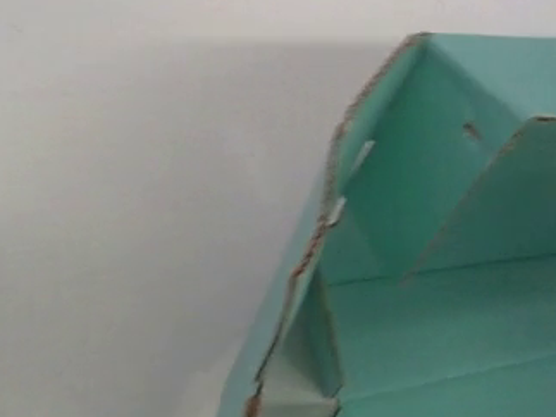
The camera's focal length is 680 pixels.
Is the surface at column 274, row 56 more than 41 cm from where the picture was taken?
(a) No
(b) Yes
(a) No
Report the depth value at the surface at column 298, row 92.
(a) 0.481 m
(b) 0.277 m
(b) 0.277 m
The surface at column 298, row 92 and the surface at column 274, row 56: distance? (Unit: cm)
1.9 cm
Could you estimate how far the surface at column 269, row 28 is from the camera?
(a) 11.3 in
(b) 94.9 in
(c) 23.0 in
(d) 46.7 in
(a) 11.3 in
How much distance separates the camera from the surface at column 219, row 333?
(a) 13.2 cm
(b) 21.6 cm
(b) 21.6 cm
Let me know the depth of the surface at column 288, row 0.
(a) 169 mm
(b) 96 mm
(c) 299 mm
(c) 299 mm
